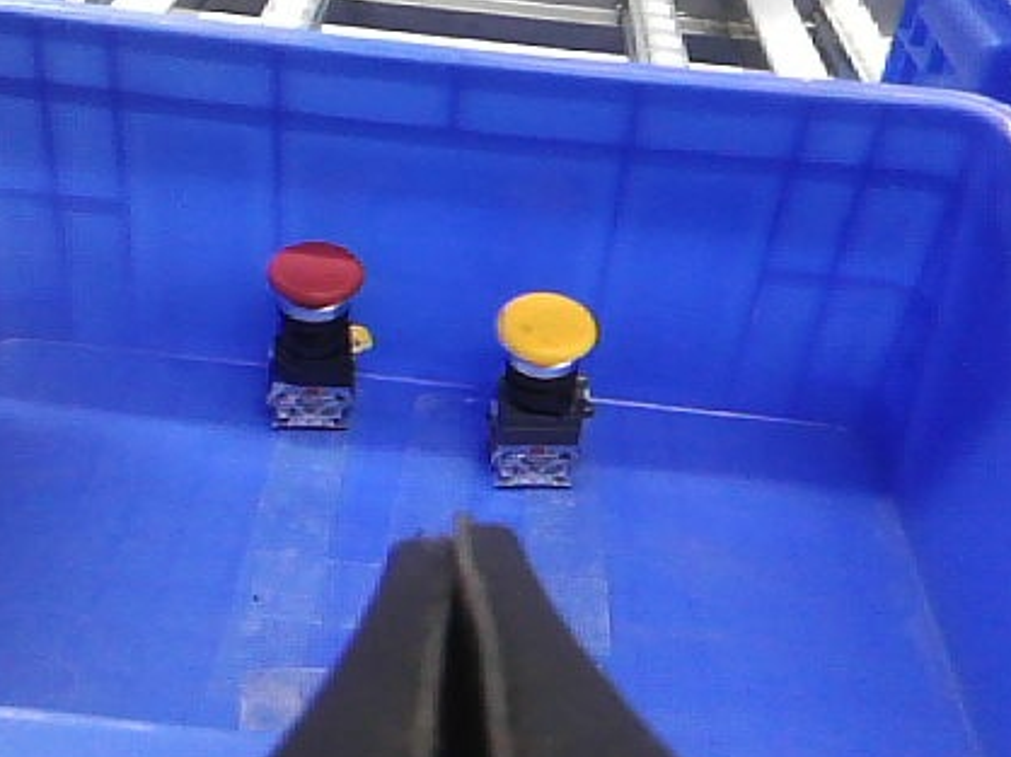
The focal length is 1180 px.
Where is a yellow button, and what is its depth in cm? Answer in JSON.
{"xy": [545, 325], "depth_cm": 44.1}
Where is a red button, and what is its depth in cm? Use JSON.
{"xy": [313, 274], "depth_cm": 45.8}
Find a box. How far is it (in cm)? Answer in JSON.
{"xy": [13, 576], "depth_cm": 42.4}
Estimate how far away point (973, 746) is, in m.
0.392
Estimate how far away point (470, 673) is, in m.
0.092
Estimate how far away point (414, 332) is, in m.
0.510
